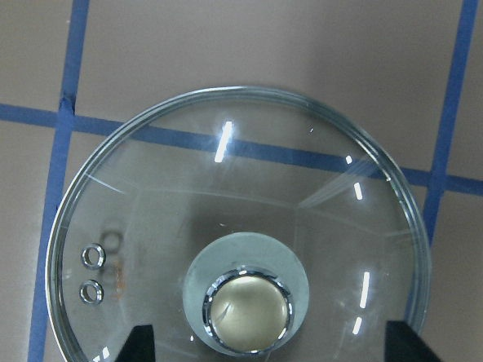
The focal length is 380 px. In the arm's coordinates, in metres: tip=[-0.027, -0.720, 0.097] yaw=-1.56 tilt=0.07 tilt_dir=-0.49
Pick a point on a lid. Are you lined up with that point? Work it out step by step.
Lid: pixel (239, 220)
Where the gripper would land: (263, 321)
Error right in the picture ≈ -0.008 m
Error up in the picture ≈ 0.039 m
Picture right, in the arm's axes = (cos(yaw), sin(yaw)) = (cos(-1.56), sin(-1.56)) = (0.011, -1.000)
Picture up, in the arm's axes = (-sin(yaw), cos(yaw)) = (1.000, 0.011)
Move = error right * picture right + error up * picture up = -0.008 * (0.011, -1.000) + 0.039 * (1.000, 0.011) = (0.039, 0.008) m
Target = tip + move = (-0.027, -0.720) + (0.039, 0.008) = (0.012, -0.712) m
Distance to move = sqrt(0.039^2 + 0.008^2) = 0.040 m
Lined up (within 0.02 m)? 0.040 >= 0.02, so no
